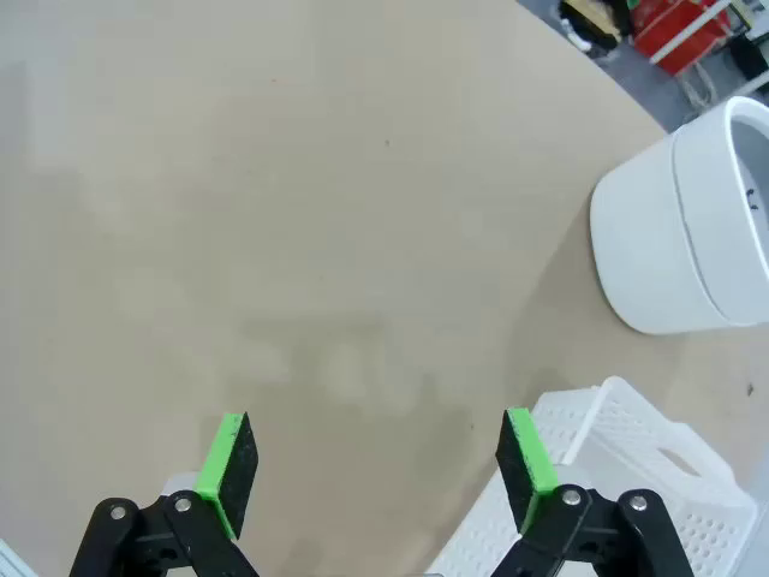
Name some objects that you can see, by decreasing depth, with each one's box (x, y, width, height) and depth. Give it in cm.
- white plastic basket: [428, 376, 329, 201]; 25.5 cm
- white cylindrical container: [590, 97, 179, 237]; 19.9 cm

